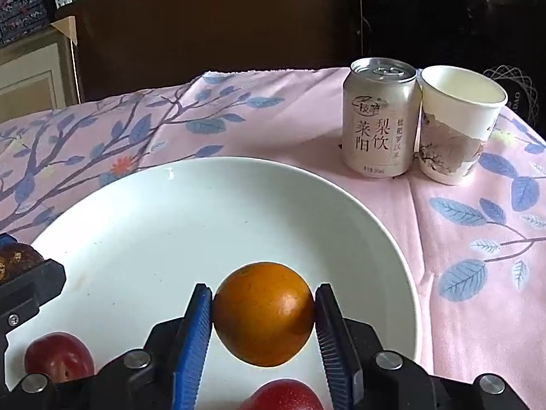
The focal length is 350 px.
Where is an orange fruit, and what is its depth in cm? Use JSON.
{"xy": [263, 311], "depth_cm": 11.0}
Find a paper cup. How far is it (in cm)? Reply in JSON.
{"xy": [460, 103], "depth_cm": 21.7}
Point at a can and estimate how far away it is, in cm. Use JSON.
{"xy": [381, 110], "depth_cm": 24.8}
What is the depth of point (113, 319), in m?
0.204
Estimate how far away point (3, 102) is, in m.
0.963
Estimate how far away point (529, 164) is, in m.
0.266
